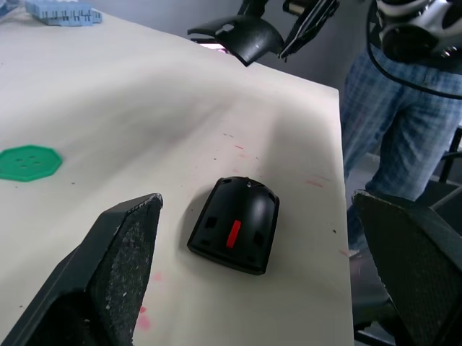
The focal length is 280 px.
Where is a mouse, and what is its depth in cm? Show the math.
Position in the image: (234, 228)
Edge pixels: (202, 208), (274, 236)
Size in pixels = sqrt((274 - 202)^2 + (236 - 208)^2) = 77 px
Physical size: about 5.7 cm
Distance = focal length * physical size / size in pixels = 280 * 5.7 / 77 = 20.7 cm
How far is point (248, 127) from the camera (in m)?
0.40
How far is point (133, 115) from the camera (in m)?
0.35
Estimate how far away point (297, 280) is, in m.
0.20
